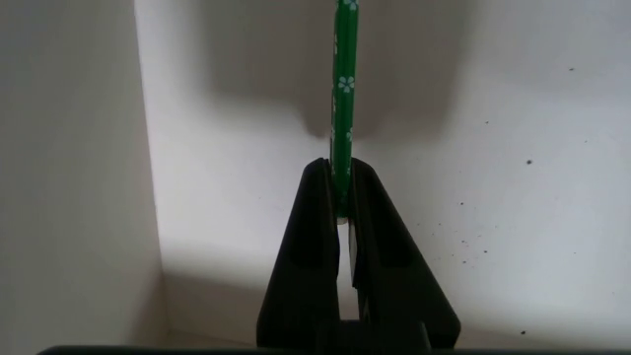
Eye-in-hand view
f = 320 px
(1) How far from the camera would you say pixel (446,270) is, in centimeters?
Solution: Close to 16.3 centimeters.
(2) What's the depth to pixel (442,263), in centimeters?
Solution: Around 16.1 centimeters.
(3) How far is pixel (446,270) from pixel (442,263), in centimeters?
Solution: Roughly 0.5 centimeters in a straight line.
